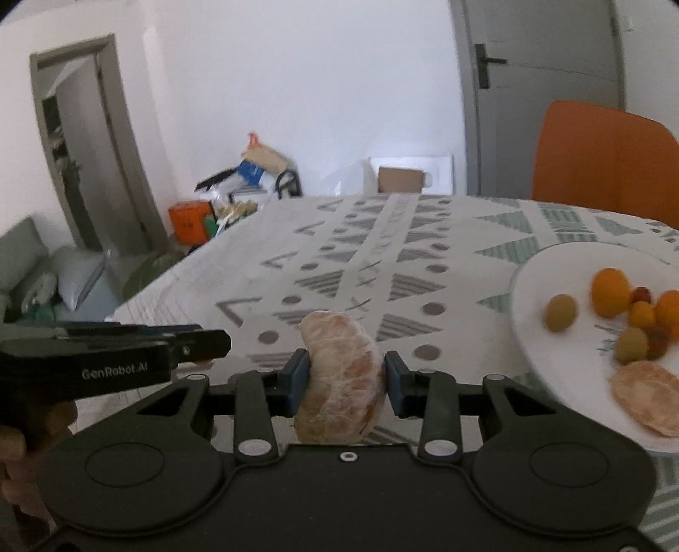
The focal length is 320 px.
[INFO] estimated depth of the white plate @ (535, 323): 18.8 cm
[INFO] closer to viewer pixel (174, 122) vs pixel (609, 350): Pixel (609, 350)
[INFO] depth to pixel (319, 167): 181.3 cm
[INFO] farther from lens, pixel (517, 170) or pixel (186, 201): Pixel (186, 201)
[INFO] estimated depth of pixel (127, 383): 10.5 cm
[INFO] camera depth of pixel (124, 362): 10.4 cm
